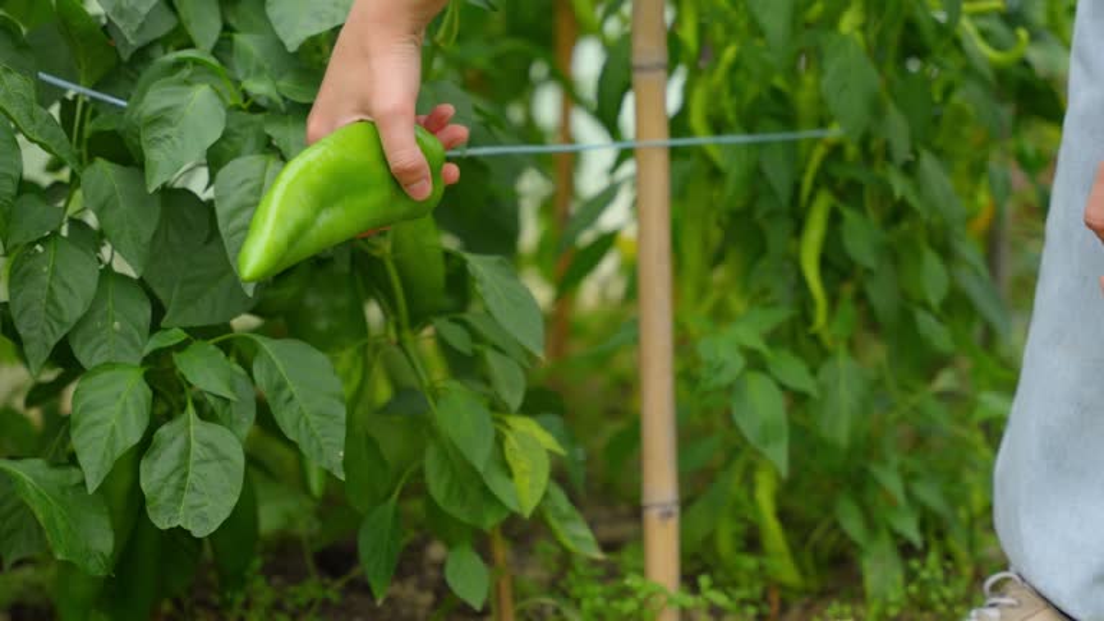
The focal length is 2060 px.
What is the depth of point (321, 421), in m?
1.332
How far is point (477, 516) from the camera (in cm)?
145.8
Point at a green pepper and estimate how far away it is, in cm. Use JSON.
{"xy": [332, 199], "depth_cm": 125.9}
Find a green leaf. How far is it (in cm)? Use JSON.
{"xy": [51, 293], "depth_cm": 132.3}
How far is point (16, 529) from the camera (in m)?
1.398
